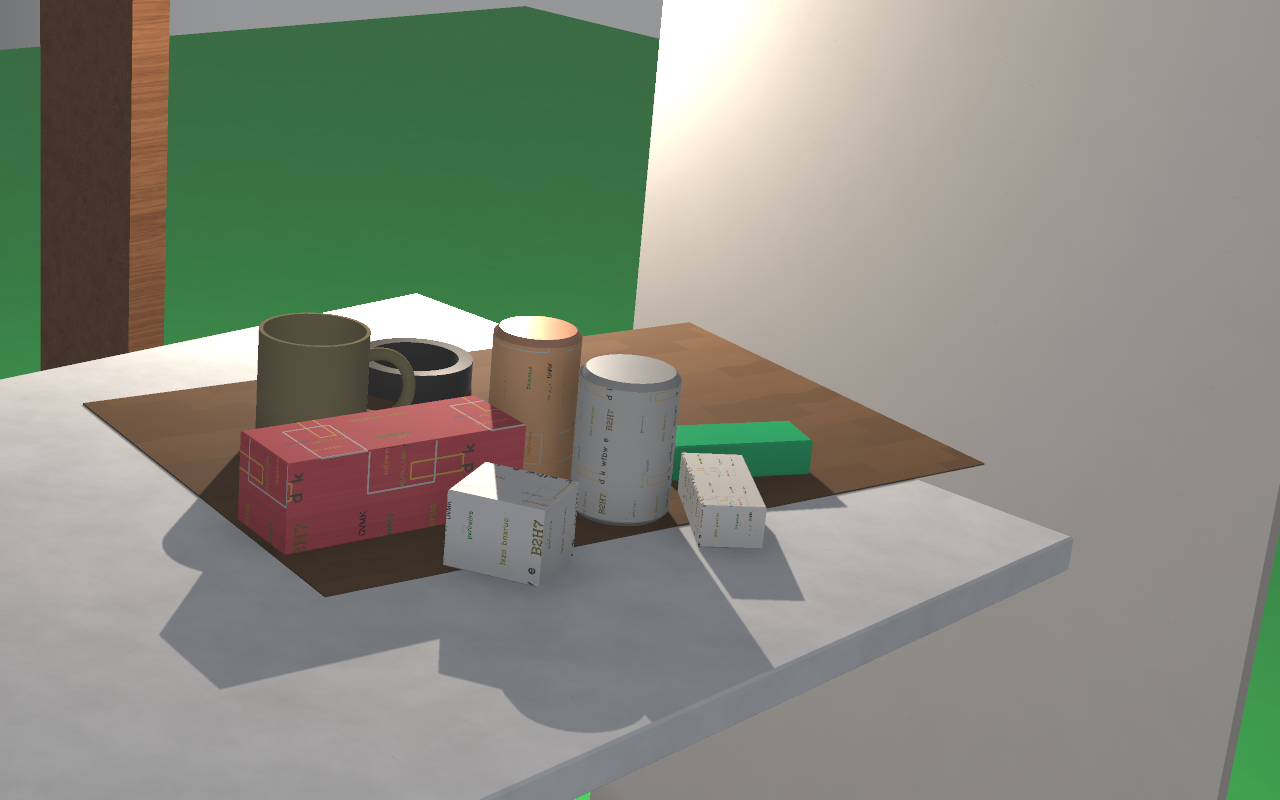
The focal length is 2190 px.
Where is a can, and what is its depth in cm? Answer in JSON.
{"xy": [625, 438], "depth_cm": 156.6}
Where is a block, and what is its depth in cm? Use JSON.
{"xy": [751, 443], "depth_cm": 170.0}
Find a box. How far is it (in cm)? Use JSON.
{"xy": [721, 501], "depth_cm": 156.8}
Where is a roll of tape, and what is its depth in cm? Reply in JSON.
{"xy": [423, 356], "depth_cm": 188.1}
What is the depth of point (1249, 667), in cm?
197.1
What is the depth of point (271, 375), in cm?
165.7
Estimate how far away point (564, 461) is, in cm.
163.7
